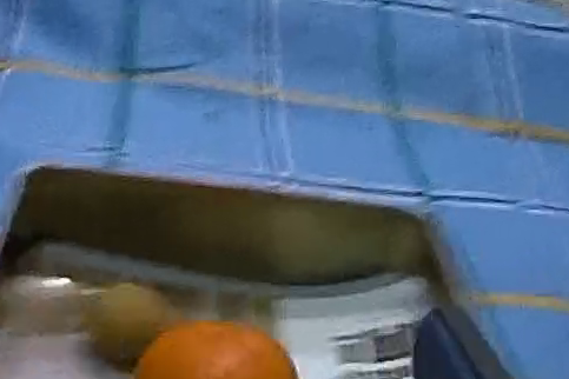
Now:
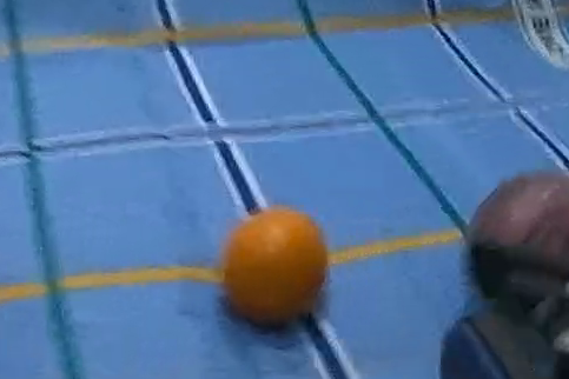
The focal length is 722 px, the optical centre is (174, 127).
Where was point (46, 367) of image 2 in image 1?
hidden
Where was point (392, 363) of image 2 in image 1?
out of view
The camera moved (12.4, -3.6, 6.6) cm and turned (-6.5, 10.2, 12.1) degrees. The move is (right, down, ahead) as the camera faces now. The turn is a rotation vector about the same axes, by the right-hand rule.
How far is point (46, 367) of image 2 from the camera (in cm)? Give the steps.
Match in image 1: hidden, so can't triangulate
Depth by eye ≈ 20.5 cm
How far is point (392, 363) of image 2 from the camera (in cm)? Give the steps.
Match in image 1: out of view, so can't triangulate
Depth by eye ≈ 21.0 cm
